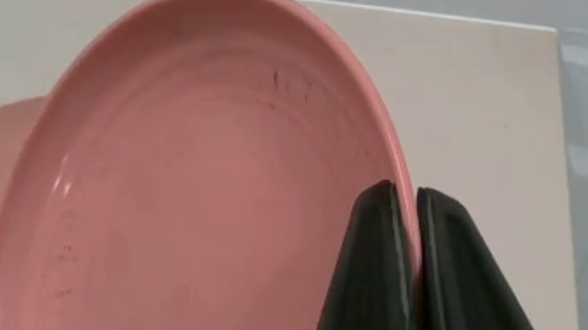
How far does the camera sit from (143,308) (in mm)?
175

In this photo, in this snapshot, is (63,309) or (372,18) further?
(372,18)

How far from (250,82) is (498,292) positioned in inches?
3.83

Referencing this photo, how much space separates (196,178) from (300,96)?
0.043 metres

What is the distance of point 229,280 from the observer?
0.159m

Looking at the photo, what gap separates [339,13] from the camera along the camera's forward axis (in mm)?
773

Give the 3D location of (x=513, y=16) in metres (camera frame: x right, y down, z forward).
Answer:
(0.277, -0.187, 0.709)

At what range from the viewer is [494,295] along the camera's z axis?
8.6 cm

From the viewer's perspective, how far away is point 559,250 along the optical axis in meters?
0.479

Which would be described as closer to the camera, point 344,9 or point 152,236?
point 152,236

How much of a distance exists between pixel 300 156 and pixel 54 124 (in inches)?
3.41

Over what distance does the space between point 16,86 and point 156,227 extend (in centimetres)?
60.8

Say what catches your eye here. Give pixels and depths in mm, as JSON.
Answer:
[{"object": "plate", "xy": [175, 257], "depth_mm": 173}]

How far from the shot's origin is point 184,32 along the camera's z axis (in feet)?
0.555

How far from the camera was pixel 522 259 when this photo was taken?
472 millimetres

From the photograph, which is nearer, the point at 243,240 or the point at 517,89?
the point at 243,240

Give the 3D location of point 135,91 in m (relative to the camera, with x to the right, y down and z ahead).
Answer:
(-0.047, -0.022, 0.184)

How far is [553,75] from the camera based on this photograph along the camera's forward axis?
671 mm
